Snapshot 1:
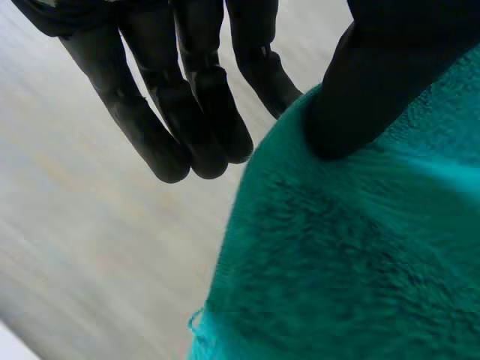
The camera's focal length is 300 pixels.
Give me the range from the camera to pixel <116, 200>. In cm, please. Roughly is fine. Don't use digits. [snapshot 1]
fifty-three centimetres
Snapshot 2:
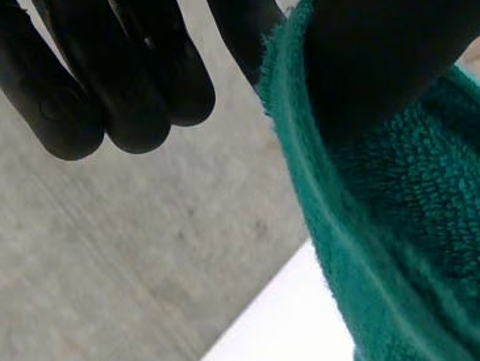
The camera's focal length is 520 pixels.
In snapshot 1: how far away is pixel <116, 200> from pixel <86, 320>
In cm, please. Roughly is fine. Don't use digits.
twenty-one centimetres
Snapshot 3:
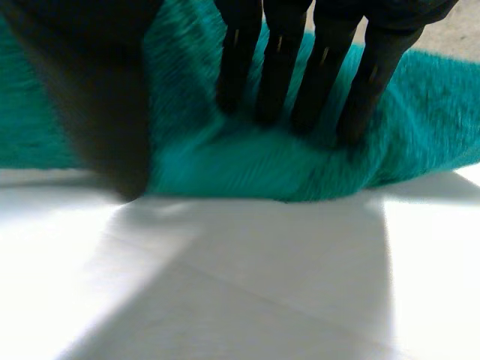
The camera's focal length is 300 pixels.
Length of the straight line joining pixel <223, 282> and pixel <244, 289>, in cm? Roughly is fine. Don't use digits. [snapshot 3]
one centimetre
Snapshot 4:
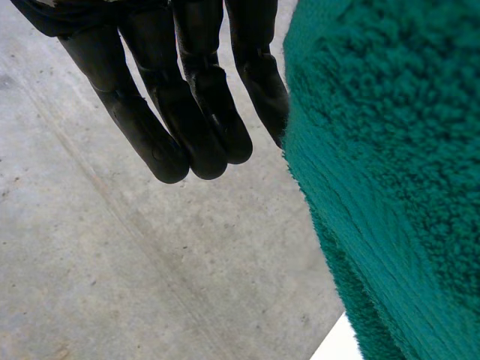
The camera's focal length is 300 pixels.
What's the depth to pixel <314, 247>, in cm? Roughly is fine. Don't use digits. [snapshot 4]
eighty-eight centimetres
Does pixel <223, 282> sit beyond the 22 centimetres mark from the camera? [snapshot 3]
no
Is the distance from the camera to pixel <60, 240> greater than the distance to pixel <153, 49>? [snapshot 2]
yes
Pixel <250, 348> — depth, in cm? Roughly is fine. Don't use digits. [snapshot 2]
sixty-nine centimetres
